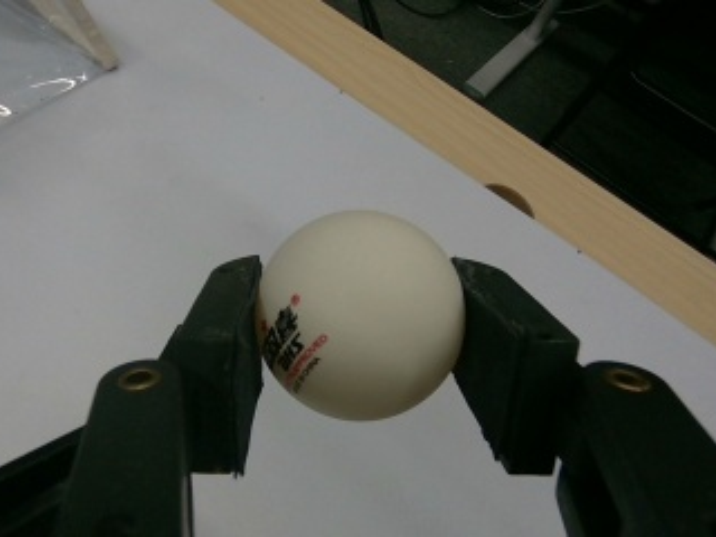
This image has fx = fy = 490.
| the white table tennis ball seen at (x=359, y=312) to the spot at pixel (x=186, y=209) straight line (metres) | 0.23 |
| the spot at pixel (x=408, y=36) to the spot at pixel (x=108, y=316) straight line (metres) | 1.38 |
| the spot at pixel (x=325, y=428) to the spot at pixel (x=399, y=446) straight line (metres) | 0.04 |
| the spot at pixel (x=705, y=291) to the spot at pixel (x=448, y=242) straight line (metres) | 0.21 |
